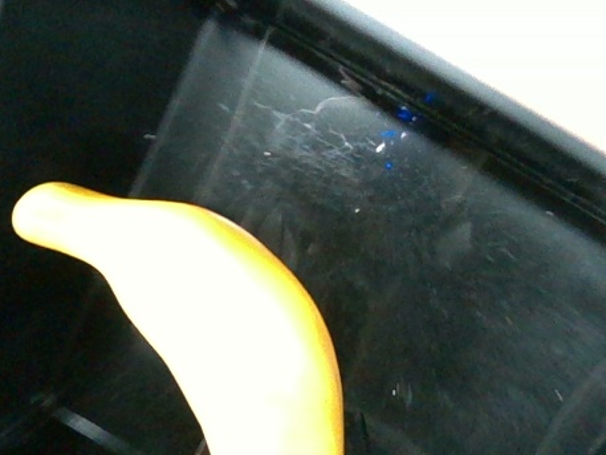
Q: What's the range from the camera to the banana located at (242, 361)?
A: 0.115 metres
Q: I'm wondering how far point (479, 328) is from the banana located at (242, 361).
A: 0.138 metres
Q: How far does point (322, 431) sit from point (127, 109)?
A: 0.140 metres
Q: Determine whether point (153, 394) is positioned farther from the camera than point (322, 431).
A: yes
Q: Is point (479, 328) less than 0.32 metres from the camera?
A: yes
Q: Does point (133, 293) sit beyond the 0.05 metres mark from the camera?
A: yes
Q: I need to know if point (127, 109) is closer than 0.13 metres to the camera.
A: no
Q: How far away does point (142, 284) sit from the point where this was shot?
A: 0.117 metres
